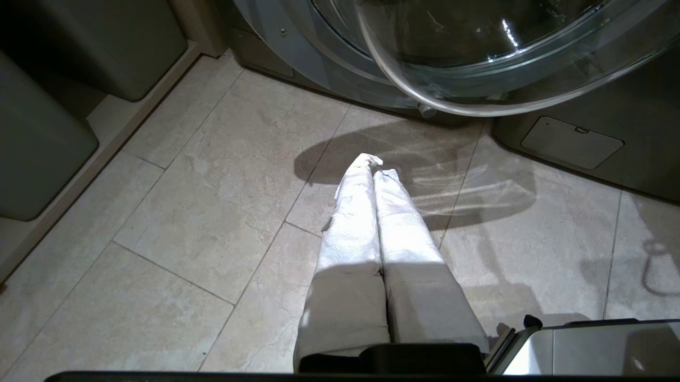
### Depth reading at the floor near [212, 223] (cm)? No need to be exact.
79

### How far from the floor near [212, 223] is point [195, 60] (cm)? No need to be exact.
55

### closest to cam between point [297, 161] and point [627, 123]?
point [627, 123]

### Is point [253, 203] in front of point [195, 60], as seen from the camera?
yes

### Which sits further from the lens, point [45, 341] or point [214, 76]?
point [214, 76]

